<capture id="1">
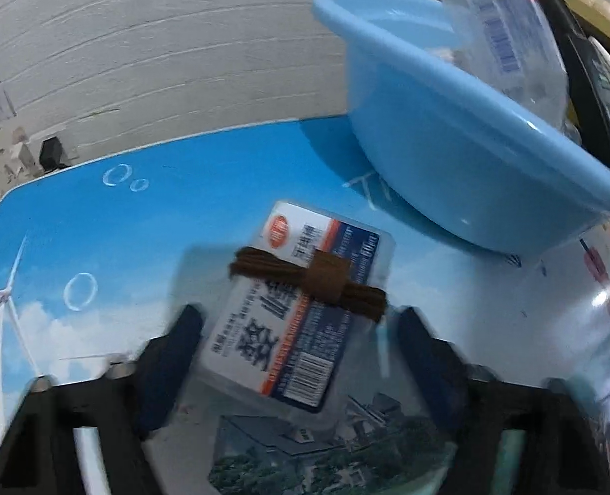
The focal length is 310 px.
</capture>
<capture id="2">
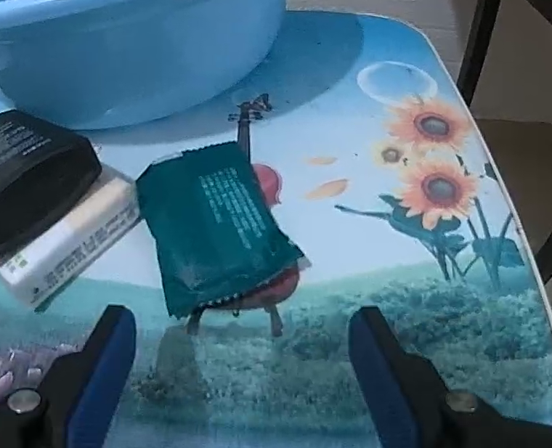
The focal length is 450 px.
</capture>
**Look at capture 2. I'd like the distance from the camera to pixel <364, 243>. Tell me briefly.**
Roughly 17.6 cm from the viewpoint.

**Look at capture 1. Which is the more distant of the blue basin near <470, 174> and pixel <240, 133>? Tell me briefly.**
Pixel <240, 133> is farther.

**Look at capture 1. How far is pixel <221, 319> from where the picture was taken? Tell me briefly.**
Around 9.8 cm.

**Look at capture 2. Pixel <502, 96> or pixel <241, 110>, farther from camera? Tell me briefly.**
Looks like pixel <502, 96>.

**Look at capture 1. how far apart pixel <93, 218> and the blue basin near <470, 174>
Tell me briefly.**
They're about 19.5 cm apart.

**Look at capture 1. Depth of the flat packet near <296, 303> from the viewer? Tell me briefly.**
It's roughly 10.1 cm from the lens.

